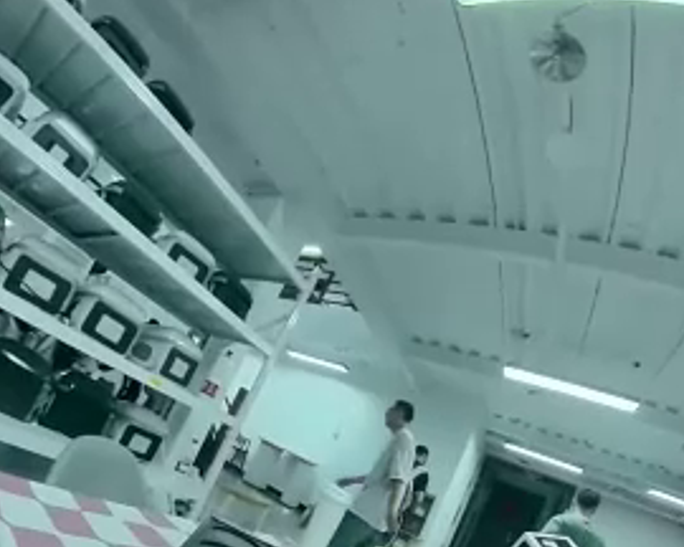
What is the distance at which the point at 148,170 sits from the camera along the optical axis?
5.805ft

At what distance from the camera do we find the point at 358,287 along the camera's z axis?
150.71 inches

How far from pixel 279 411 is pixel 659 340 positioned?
499.6 cm

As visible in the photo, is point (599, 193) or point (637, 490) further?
point (637, 490)

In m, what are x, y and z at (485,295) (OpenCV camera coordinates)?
(1.279, 0.151, 3.422)

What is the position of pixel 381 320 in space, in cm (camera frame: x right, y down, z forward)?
(44.0, 50.7, 429.1)

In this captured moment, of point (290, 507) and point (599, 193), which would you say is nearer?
point (599, 193)

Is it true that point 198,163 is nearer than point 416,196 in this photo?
Yes

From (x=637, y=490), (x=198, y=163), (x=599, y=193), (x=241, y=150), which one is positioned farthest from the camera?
(x=637, y=490)

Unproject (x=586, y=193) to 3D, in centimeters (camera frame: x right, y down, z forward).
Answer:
(140.0, -53.2, 215.0)

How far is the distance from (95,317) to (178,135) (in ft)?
2.609

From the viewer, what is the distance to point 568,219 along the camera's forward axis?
235.8 centimetres

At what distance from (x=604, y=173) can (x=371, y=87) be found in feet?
4.442

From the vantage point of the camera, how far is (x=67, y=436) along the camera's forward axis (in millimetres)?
1260

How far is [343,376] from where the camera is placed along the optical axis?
5697 mm

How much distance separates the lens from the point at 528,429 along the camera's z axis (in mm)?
4828

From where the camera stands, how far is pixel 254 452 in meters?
5.494

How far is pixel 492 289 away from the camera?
330.8cm

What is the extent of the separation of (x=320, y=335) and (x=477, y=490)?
326.3 cm

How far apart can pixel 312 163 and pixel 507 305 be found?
2.029 meters

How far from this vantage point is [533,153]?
2.148m

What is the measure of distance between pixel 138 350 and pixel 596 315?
324.1 cm

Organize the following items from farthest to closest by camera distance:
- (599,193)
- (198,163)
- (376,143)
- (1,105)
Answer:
(376,143) → (599,193) → (198,163) → (1,105)
